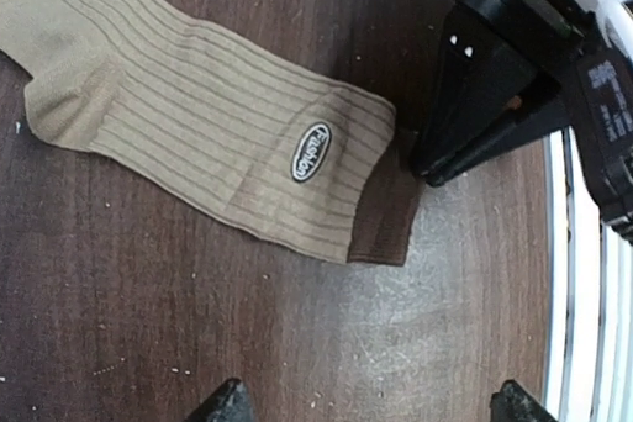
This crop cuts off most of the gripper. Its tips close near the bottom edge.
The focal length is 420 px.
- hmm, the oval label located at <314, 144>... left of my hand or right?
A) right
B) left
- B
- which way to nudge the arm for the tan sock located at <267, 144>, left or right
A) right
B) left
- B
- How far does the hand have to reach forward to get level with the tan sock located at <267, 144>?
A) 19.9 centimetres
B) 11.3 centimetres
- B
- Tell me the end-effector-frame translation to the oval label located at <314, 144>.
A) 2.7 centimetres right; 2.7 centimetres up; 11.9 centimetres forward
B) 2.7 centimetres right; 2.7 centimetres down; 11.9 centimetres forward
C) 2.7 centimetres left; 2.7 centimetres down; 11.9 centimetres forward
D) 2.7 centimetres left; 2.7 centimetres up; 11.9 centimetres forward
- D
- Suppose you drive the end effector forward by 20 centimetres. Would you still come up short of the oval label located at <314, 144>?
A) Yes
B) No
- B
